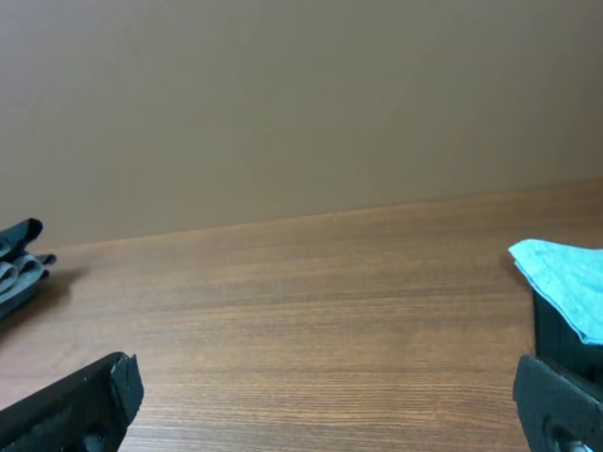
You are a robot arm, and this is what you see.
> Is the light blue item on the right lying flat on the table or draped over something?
It is draped over the top of something dark.
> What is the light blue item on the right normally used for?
wiping or drying things
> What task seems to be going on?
The robot seems to be handling or tidying cloths on a wooden table.
> what is distance of the plain brown wall at pixel <308, 101> to the camera
(in cm) No need to be exact.
around 57 cm
